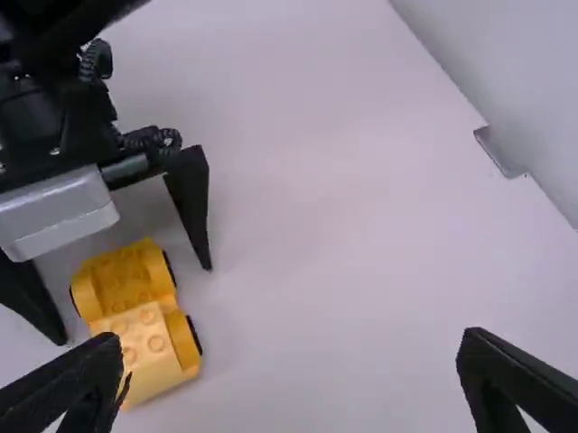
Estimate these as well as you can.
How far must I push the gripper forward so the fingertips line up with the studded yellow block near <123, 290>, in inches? Approximately 4.3 inches.
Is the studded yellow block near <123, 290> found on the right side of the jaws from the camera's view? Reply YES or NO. NO.
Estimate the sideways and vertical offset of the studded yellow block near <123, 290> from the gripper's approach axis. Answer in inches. 4.2 inches to the left and 2.5 inches down.
